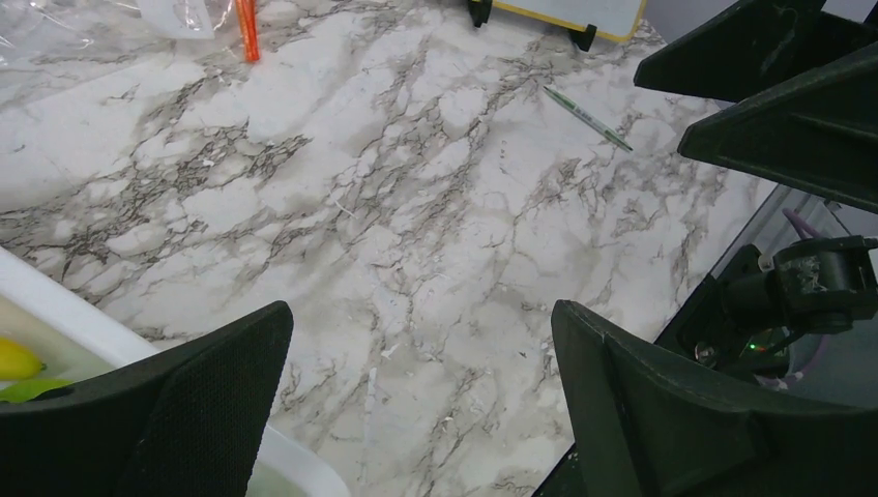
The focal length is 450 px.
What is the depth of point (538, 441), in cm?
40.6
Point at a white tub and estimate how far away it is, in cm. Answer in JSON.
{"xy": [81, 342], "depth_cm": 19.3}
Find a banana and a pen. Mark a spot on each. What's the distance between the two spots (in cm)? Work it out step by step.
Banana: pixel (23, 359), depth ~ 27.3 cm
Pen: pixel (598, 126), depth ~ 55.7 cm
Difference across the image ~ 50.5 cm
Depth difference = 55.7 - 27.3 = 28.4 cm
Total distance = sqrt(difference across the image**2 + depth difference**2) = sqrt(50.5**2 + 28.4**2) = 57.9 cm
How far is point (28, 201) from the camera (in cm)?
32.7
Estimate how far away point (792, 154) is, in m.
0.169
